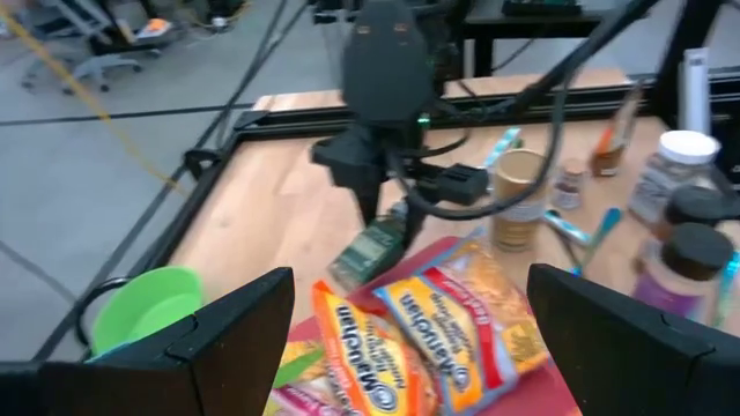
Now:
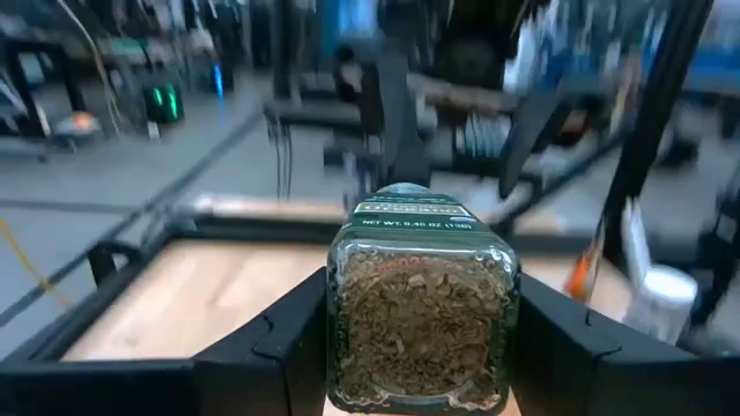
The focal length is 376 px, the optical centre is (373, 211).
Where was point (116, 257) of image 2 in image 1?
[202, 162]
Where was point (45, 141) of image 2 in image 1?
[135, 53]
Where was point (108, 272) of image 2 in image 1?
[200, 173]
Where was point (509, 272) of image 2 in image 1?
moved
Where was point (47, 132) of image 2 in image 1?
[132, 41]
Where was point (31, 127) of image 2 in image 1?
[120, 40]
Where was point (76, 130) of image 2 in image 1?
[155, 36]
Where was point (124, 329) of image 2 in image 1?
[218, 217]
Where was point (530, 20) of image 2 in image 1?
out of view
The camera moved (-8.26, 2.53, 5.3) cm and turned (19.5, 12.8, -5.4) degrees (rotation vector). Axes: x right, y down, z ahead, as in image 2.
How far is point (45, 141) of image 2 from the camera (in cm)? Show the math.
Match in image 1: (135, 53)
Lens distortion: small
Corrected for the turn = (135, 53) rotated by (-19.5, -12.8, 5.4) degrees = (41, 148)
Shift in y = 148 − 141 = 7 px, too small to triangulate
Depth ≈ 348.5 cm
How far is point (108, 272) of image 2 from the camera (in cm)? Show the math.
Match in image 1: (200, 173)
Lens distortion: small
Corrected for the turn = (200, 173) rotated by (-19.5, -12.8, 5.4) degrees = (78, 284)
Shift in x = 78 − 108 = -30 px
Pixels from centre = 78 − 373 = -295 px
Depth = (focal length × move right − pixels from centre × move ahead) ÷ shift = (376 × (-8.26) − (-295) × 5.3) ÷ (-30) = (-3105.76 − (-1563.5)) ÷ (-30) = -1542.26 ÷ (-30) = 51.4 cm
